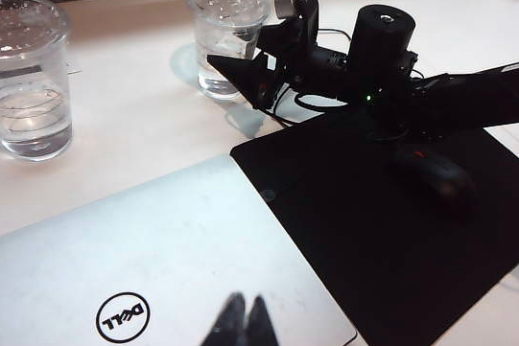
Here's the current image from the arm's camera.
(1) If you measured straight from the black mouse @ [447, 183] to the laptop @ [123, 280] with a ruler, what would you get (cm)? Reply in plain English.
Solution: Just about 35.9 cm.
(2) How far should the jaws open to grab the black mouse (cm)? Reply in plain English.
Solution: Around 5.4 cm across.
(3) Depth-wise, the black mouse or the laptop @ [123, 280]: which comes first? Reply in plain English.
Solution: The laptop is closer.
